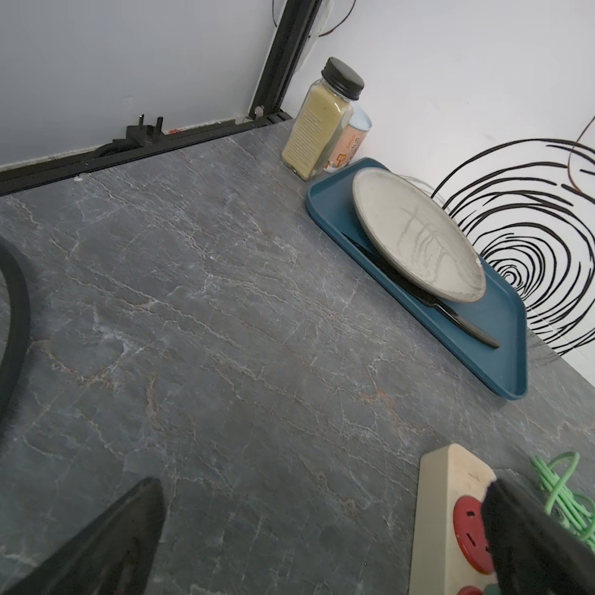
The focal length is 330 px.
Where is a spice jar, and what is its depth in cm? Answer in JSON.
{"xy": [326, 110], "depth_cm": 32.9}
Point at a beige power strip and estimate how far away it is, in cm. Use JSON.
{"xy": [455, 474], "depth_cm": 21.3}
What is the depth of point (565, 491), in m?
0.265
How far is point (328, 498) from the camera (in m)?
0.193
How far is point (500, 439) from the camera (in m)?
0.303
